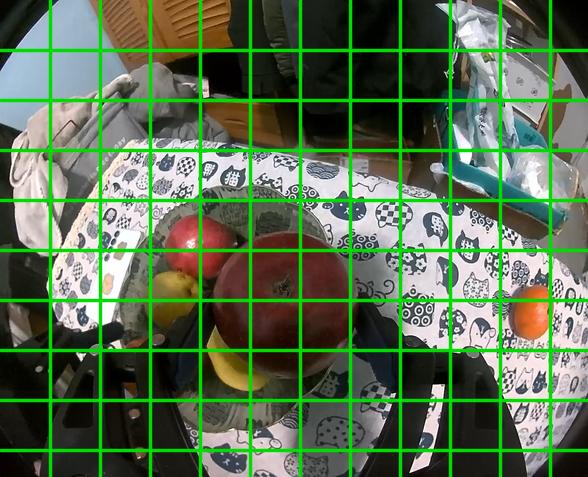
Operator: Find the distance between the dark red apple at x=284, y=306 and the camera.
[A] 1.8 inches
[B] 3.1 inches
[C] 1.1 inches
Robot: [B]
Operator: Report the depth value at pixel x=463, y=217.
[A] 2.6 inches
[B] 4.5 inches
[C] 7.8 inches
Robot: [C]
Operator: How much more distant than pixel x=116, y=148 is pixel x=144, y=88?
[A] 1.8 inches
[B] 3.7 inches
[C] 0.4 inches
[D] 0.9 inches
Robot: [B]
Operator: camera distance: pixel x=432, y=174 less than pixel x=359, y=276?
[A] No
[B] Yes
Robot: [A]
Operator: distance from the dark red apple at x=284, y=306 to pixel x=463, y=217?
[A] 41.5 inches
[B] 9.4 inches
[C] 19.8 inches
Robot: [B]
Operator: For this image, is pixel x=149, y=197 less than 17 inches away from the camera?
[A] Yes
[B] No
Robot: [A]
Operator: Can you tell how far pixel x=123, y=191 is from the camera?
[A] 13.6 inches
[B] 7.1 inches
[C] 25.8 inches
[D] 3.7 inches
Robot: [A]
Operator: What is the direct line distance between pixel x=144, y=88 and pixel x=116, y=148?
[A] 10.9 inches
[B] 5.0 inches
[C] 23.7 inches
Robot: [A]
